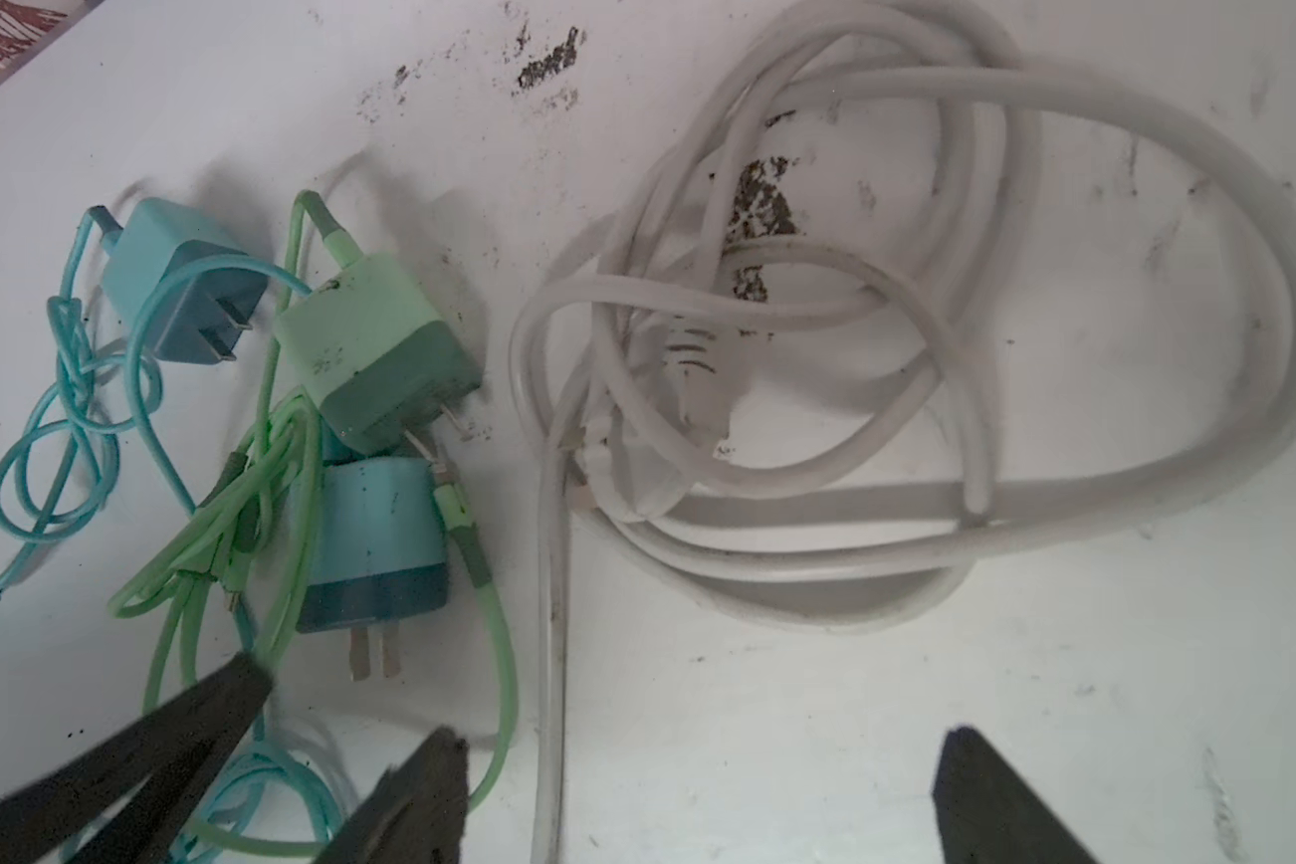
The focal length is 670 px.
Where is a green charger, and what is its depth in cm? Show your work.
Position in the image: (380, 360)
Edges: (290, 364), (410, 276)
Size in the image = sqrt((410 - 290)^2 + (364 - 276)^2) = 149 px
Real size ≈ 4.1 cm
Depth = focal length * real size / size in the image = 670 * 4.1 / 149 = 18.4 cm
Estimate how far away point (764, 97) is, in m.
0.18
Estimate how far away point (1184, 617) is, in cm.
14.4
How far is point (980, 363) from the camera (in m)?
0.16
